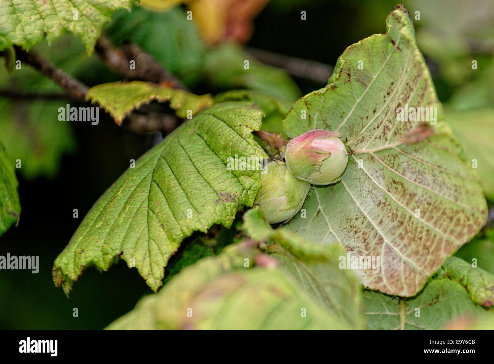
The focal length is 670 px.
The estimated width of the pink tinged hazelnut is 16mm.
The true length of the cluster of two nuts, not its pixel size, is 31mm.
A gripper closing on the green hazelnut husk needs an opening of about 17mm.
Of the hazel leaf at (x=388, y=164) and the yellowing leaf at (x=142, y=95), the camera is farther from the yellowing leaf.
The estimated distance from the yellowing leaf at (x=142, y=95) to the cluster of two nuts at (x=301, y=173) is 66mm.
